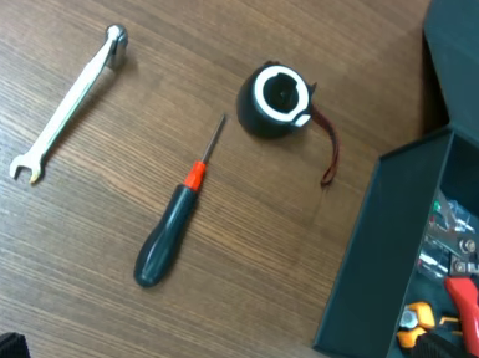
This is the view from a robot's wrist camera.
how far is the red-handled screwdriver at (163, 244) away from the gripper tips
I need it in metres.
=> 0.190 metres
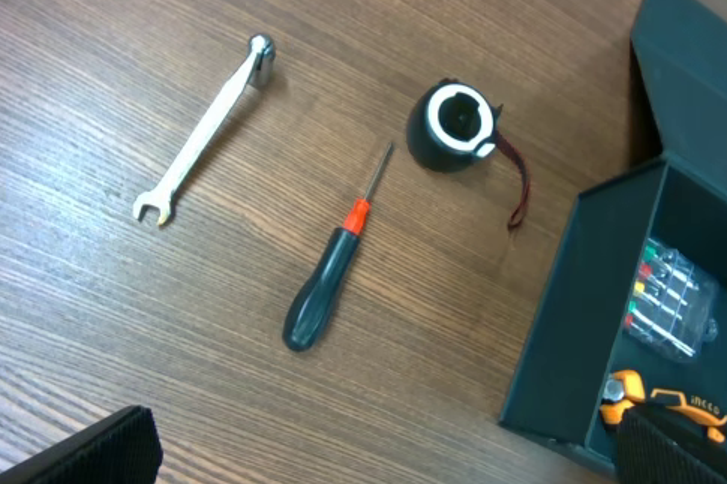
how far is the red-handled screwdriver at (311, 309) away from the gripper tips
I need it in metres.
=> 0.189 metres
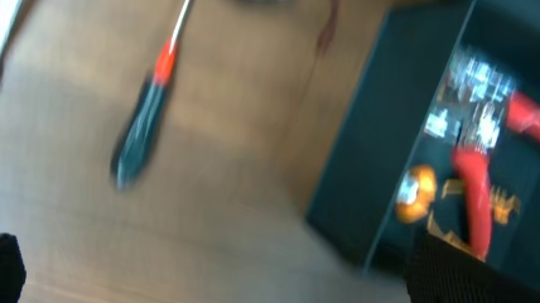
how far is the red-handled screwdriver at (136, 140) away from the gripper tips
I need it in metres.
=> 0.184 metres
